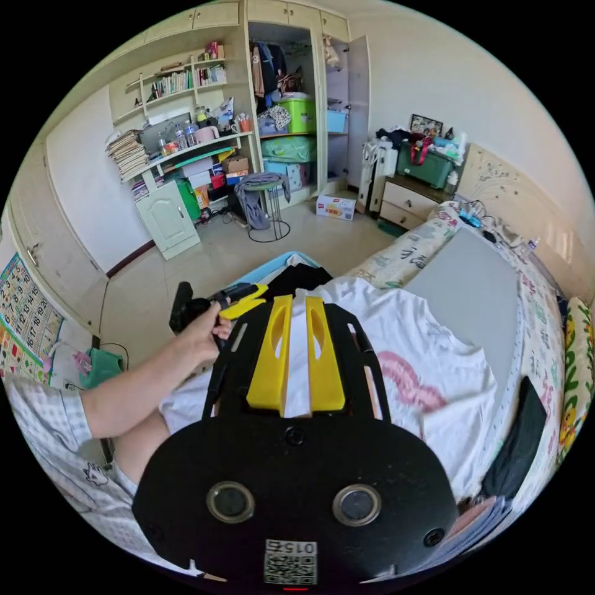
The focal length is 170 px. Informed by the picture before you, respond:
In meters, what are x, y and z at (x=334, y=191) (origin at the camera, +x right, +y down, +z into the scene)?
(0.804, -2.513, 3.516)

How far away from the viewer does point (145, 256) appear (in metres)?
2.635

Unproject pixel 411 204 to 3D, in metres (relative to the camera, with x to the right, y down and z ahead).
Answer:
(1.568, -1.345, 1.922)

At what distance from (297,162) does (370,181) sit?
1.427 metres

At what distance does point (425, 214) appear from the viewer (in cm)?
182.4

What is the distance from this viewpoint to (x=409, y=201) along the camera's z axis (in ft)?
6.299

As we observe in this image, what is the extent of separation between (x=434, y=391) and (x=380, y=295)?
45.7 cm

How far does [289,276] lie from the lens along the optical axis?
1.303m

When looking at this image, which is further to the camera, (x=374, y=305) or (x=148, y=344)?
(x=148, y=344)

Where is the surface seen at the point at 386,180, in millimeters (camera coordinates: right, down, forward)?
(1287, -1782, 2034)

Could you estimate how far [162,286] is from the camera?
2095mm

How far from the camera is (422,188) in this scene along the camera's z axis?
1.817 meters

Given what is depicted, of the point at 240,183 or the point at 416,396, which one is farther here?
the point at 240,183

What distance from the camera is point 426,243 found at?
103.2cm

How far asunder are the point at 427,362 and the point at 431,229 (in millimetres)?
1239

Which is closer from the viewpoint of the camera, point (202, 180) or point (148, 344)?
point (148, 344)

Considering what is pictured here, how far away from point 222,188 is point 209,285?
2.072m

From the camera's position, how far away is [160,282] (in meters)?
2.149

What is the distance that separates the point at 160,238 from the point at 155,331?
1.506 m

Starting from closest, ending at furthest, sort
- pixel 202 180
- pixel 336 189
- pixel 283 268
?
pixel 283 268
pixel 202 180
pixel 336 189

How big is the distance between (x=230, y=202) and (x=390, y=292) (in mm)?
3550

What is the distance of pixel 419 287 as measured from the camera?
76.3 cm

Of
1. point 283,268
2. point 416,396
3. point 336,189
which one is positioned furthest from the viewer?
point 336,189
